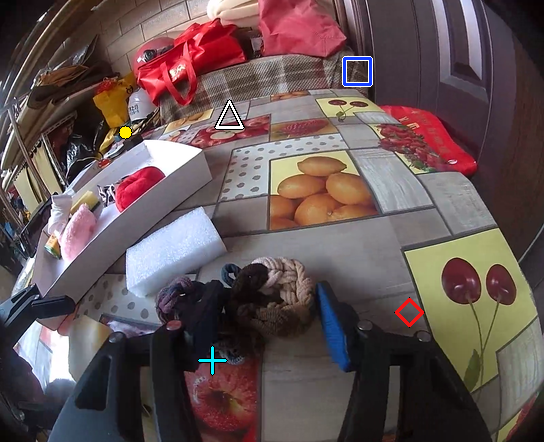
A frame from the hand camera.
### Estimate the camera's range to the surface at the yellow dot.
28.7 in

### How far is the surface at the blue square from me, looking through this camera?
18.0 in

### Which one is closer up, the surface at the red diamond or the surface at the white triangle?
The surface at the red diamond

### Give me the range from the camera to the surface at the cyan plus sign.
4.2 in

